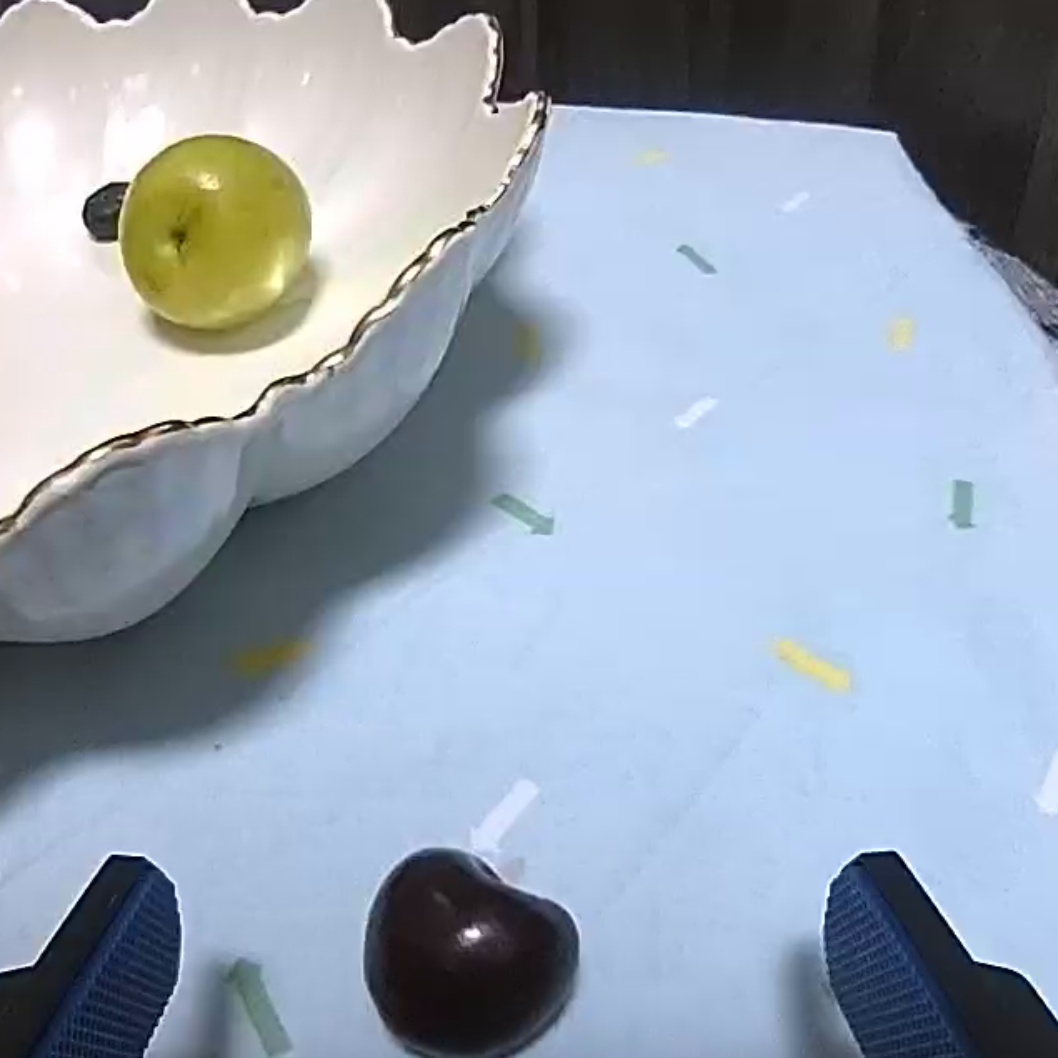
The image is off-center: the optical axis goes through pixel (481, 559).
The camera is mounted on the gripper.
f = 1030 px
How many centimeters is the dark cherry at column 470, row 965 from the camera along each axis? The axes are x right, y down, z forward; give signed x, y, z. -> (-0.3, 4.8, 12.5)
